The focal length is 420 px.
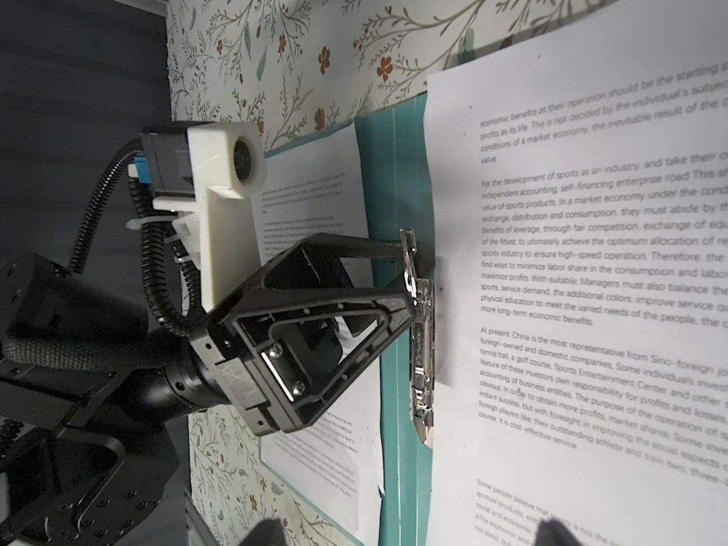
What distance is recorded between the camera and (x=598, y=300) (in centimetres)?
17.2

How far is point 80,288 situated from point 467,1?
247 mm

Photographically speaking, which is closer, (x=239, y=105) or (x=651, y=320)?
(x=651, y=320)

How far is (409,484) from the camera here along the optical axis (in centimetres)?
27.7

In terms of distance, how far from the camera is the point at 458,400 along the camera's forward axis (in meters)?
0.24

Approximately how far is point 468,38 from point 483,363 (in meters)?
0.16

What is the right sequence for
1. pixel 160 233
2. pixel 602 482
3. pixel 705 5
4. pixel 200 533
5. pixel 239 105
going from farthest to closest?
1. pixel 200 533
2. pixel 239 105
3. pixel 160 233
4. pixel 602 482
5. pixel 705 5

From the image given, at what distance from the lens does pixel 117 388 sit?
0.872ft

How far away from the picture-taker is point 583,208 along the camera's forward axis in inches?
6.95

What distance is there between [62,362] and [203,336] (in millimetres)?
77

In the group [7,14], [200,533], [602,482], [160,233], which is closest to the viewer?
[602,482]

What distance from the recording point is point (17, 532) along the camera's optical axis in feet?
0.81

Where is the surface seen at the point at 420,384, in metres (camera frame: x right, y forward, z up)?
(0.037, 0.261, -0.067)

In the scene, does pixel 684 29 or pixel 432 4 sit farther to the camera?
pixel 432 4

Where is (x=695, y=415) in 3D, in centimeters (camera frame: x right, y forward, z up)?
(12.6, 14.4, -5.1)

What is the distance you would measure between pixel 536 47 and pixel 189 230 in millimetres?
191

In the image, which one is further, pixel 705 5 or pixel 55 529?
pixel 55 529

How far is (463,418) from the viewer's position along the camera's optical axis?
23.5 cm

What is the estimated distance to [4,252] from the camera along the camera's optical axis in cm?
59.4

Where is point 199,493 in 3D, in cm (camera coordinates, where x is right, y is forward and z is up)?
(-25.6, 67.7, -32.8)

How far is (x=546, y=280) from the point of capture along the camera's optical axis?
192 mm

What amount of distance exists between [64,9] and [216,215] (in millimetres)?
571

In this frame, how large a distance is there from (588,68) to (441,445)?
20.2 cm
